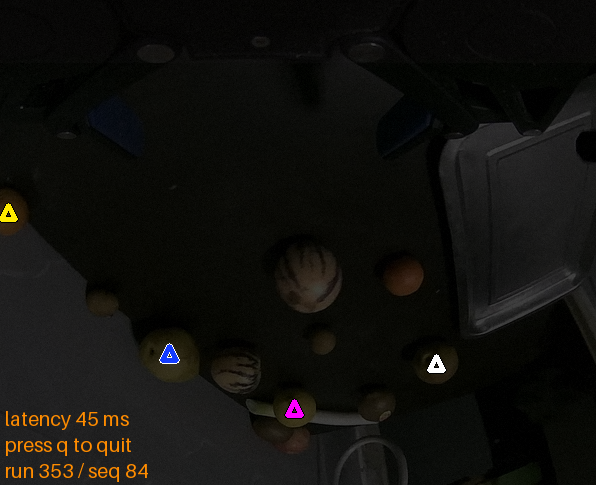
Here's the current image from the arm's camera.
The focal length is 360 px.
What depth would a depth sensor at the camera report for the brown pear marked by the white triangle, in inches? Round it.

~15 inches

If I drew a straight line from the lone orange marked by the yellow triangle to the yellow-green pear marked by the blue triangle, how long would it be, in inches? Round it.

~7 inches

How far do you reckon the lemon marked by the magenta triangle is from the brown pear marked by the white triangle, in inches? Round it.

~7 inches

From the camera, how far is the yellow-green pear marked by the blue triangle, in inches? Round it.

~12 inches

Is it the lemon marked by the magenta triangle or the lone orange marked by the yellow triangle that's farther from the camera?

the lemon

